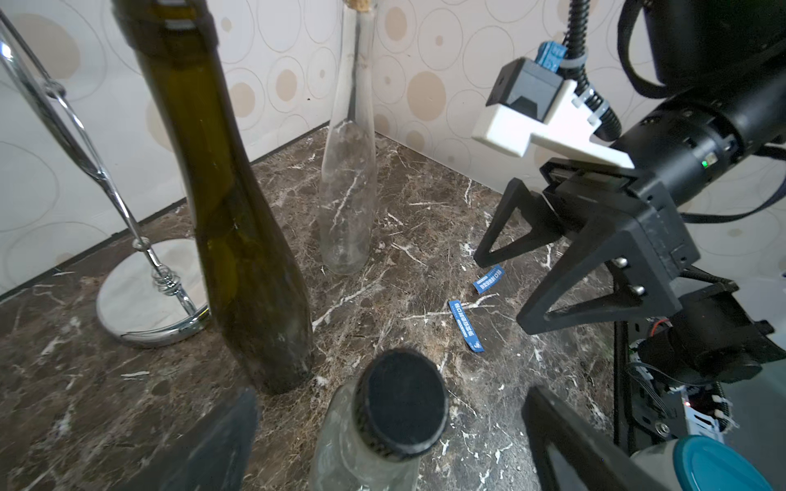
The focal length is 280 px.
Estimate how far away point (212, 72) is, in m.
0.107
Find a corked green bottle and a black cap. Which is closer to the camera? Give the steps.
Corked green bottle: pixel (258, 299), depth ~ 18.7 cm
Black cap: pixel (399, 403), depth ~ 8.0 cm
Comparison: 8.0 < 18.7
Closer: black cap
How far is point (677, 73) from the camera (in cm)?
15.6
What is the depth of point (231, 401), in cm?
8.3
